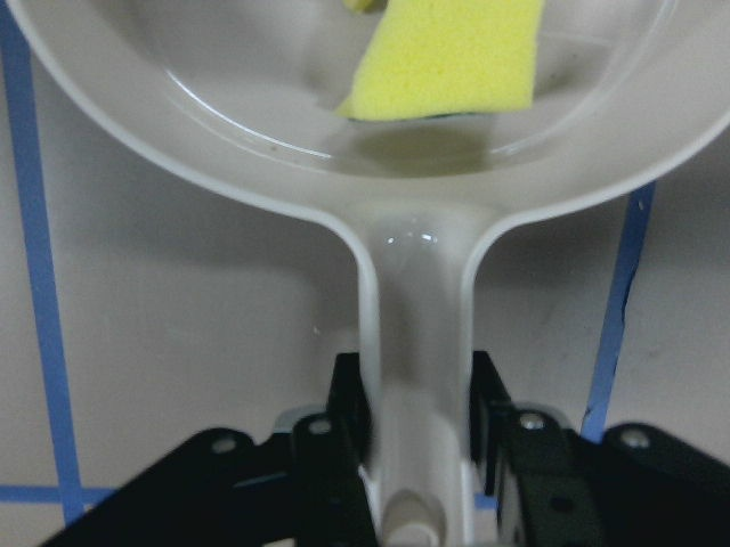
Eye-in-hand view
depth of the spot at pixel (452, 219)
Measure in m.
Approximately 0.144 meters.
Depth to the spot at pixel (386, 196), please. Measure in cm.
It's about 15.4 centimeters away.
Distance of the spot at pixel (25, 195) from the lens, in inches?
7.9 inches from the camera.
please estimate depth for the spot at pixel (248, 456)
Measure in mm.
The spot at pixel (248, 456) sits about 101 millimeters away.
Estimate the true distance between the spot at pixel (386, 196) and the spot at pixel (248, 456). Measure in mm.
My estimate is 83 millimeters.
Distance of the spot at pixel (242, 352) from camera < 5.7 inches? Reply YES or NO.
NO
